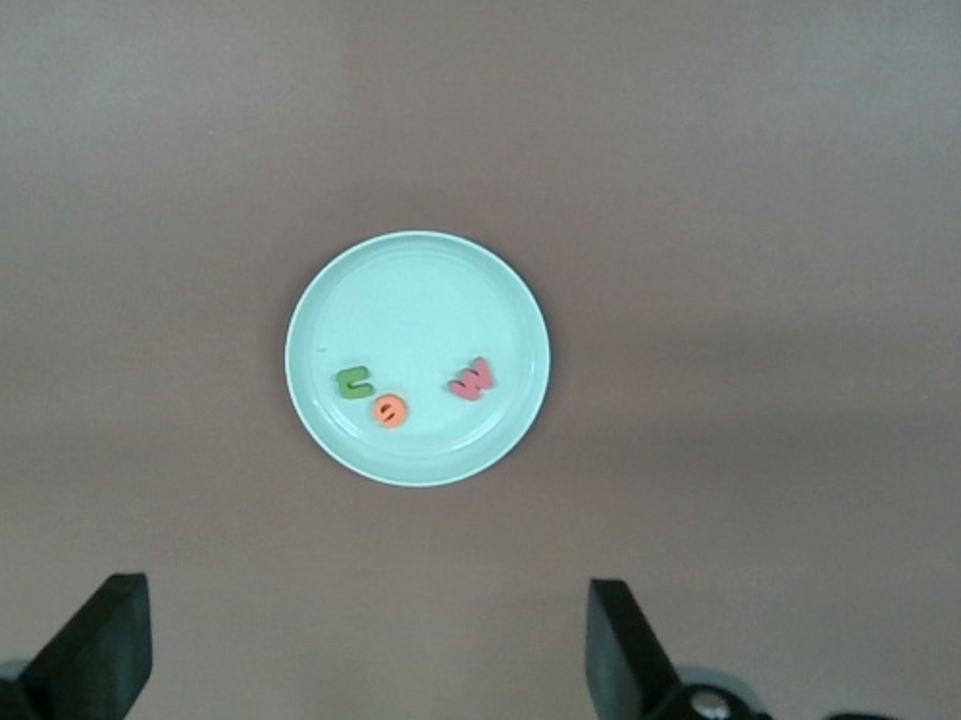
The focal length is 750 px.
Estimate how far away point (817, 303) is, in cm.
57.2
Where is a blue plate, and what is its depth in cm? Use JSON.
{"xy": [409, 307], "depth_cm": 57.1}
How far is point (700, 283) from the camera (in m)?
0.570
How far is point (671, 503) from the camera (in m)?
0.611
